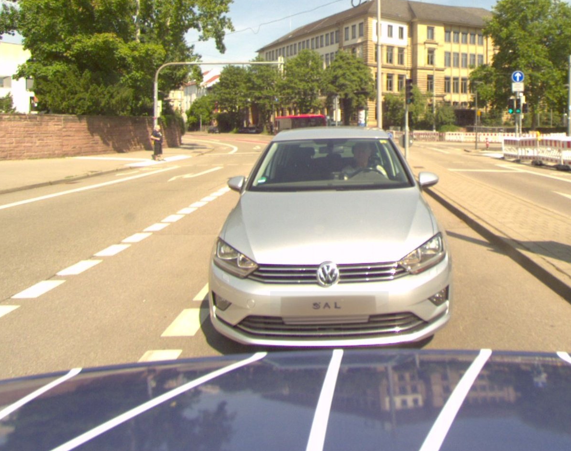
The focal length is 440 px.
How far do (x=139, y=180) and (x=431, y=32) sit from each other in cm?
6864

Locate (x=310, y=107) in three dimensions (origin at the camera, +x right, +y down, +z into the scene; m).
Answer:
(4.37, -19.38, 69.95)

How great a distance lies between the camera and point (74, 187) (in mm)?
14827

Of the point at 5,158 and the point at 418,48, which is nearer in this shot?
the point at 5,158

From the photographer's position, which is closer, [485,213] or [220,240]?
[220,240]

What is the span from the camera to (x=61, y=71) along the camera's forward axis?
24.8 meters

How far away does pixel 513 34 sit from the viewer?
50874 millimetres

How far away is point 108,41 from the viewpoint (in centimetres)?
2299

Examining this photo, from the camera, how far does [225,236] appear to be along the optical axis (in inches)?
135

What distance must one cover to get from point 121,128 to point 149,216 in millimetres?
21100

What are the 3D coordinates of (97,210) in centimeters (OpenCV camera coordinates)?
(-396, -41, 1017)

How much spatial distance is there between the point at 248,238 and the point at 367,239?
87 cm

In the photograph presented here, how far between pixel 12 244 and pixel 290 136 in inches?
1879

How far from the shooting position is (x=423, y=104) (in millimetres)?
61058

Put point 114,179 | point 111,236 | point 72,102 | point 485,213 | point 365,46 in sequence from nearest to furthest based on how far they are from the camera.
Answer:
point 485,213
point 111,236
point 114,179
point 72,102
point 365,46

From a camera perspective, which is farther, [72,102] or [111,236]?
[72,102]

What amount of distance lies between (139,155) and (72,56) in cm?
687

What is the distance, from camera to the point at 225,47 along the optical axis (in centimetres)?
2840

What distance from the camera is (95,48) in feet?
75.5

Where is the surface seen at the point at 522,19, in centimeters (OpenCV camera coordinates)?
(3087, -2617, 4936)

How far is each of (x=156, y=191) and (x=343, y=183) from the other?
8.96 metres

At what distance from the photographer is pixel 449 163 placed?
18.6 meters

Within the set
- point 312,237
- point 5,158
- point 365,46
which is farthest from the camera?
point 365,46
